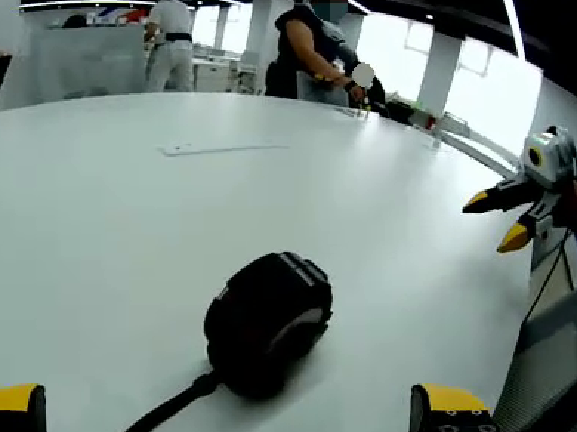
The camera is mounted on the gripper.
Depth estimate for the spot at pixel x=419, y=11, please. Its depth is about 174.1 inches.
How far off is the spot at pixel x=114, y=329 from whoever took this picture? Roughly 8.0 inches from the viewpoint.
Range to the spot at pixel x=188, y=358? Around 8.0 inches.
